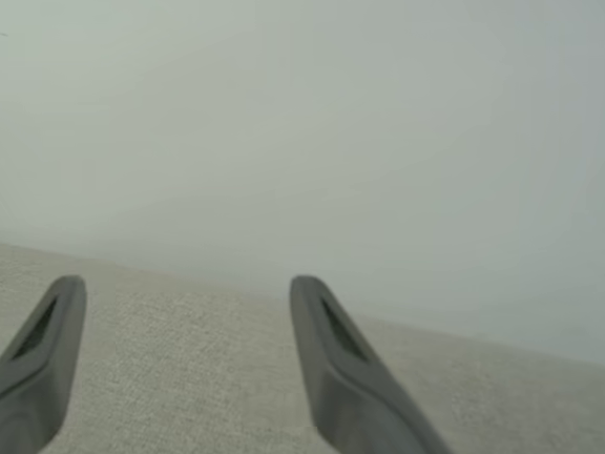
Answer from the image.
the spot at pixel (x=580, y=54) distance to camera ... 43.8cm.
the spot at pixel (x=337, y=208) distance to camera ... 50.3cm.
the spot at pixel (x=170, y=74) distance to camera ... 49.1cm.
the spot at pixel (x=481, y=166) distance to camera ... 47.2cm.
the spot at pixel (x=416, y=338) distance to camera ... 31.8cm.
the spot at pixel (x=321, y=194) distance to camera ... 50.2cm.
